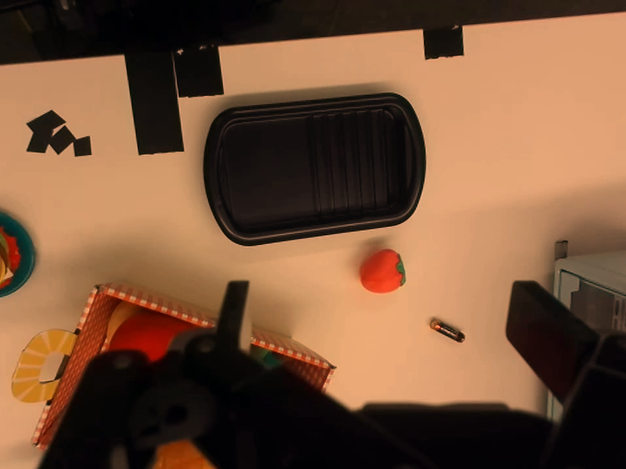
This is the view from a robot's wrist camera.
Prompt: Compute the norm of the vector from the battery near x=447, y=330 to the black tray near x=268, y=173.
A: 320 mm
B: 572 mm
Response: A

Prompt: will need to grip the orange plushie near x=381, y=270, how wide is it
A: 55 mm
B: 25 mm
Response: A

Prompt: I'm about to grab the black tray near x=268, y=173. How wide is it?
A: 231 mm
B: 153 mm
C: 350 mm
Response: B

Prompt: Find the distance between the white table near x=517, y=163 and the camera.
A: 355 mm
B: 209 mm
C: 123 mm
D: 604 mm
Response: D

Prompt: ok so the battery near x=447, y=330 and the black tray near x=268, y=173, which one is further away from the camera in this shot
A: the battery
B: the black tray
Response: A

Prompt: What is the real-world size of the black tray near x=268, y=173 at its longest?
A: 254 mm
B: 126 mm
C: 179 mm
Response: A

